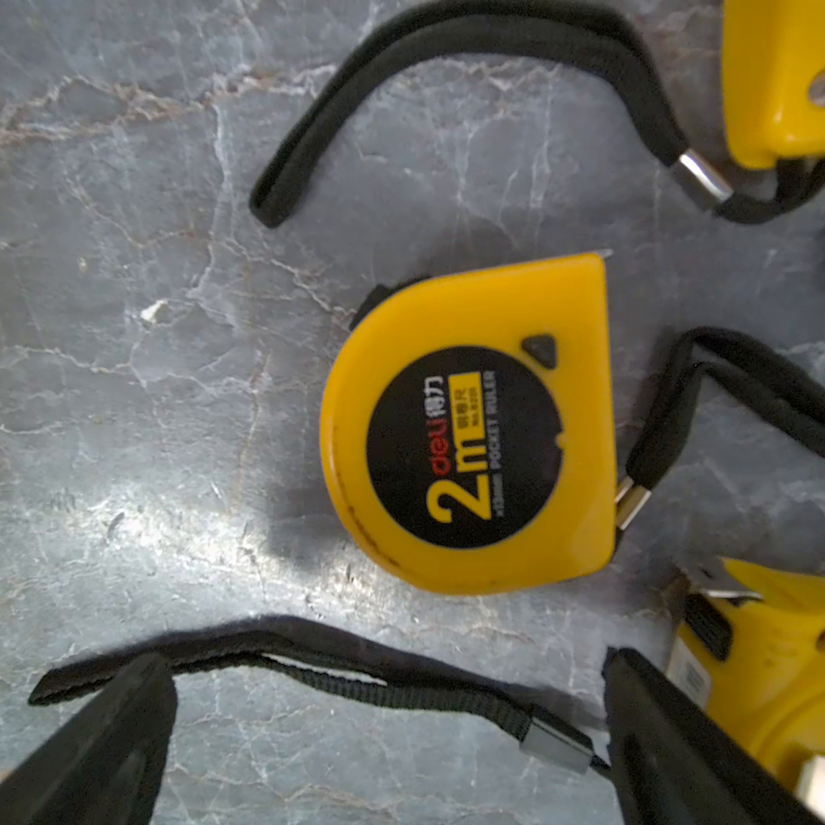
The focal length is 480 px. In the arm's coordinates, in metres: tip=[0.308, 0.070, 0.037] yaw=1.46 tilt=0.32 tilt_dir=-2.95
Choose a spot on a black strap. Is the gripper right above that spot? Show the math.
Black strap: at (338, 674)
Where the gripper would land: (398, 609)
Gap right in the picture ~ -0.016 m
Gap up in the picture ~ -0.019 m
Picture right, in the arm's axes = (cos(yaw), sin(yaw)) = (cos(1.46), sin(1.46)) = (0.111, 0.994)
Picture up, in the arm's axes = (-sin(yaw), cos(yaw)) = (-0.994, 0.111)
Move = gap right * picture right + gap up * picture up = -0.016 * (0.111, 0.994) + (-0.019) * (-0.994, 0.111) = (0.017, -0.018) m
Target = tip + move = (0.308, 0.070) + (0.017, -0.018) = (0.325, 0.052) m
Length of the move = sqrt(0.017**2 + (-0.018)**2) = 0.025 m
Lined up (within 0.02 m)? 0.025 >= 0.02, so no
